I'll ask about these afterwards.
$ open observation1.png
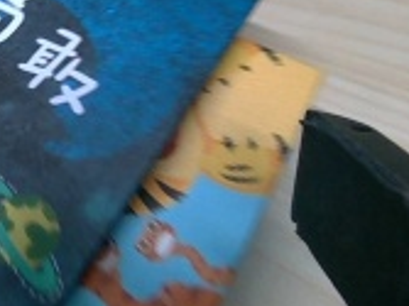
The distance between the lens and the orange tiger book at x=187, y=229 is thirteen centimetres.
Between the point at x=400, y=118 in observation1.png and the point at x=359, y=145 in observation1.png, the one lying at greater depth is the point at x=400, y=118 in observation1.png.
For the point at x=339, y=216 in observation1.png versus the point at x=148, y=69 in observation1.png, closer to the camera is the point at x=339, y=216 in observation1.png.
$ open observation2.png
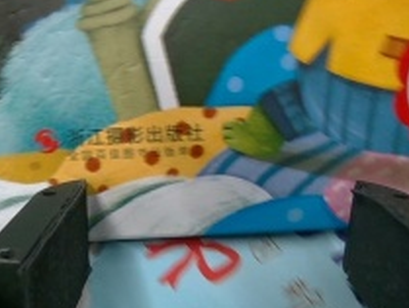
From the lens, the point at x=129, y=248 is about ten centimetres away.
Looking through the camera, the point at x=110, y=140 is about eleven centimetres away.
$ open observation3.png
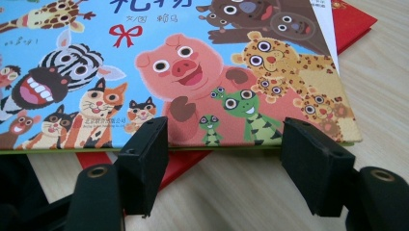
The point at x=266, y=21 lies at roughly sixteen centimetres from the camera.
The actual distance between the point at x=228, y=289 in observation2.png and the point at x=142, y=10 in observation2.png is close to seven centimetres.
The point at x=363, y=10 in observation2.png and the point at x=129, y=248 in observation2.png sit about eight centimetres from each other.
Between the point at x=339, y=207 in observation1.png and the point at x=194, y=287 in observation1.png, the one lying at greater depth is the point at x=194, y=287 in observation1.png.
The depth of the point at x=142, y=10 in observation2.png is eleven centimetres.
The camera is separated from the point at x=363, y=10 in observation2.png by eleven centimetres.
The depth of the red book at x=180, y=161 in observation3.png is thirteen centimetres.
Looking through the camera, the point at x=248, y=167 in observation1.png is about fourteen centimetres away.
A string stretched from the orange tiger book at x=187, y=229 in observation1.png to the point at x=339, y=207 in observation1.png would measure four centimetres.
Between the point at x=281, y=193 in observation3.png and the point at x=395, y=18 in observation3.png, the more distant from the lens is the point at x=395, y=18 in observation3.png.
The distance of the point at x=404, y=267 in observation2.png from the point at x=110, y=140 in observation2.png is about seven centimetres.
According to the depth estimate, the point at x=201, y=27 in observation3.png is sixteen centimetres from the camera.
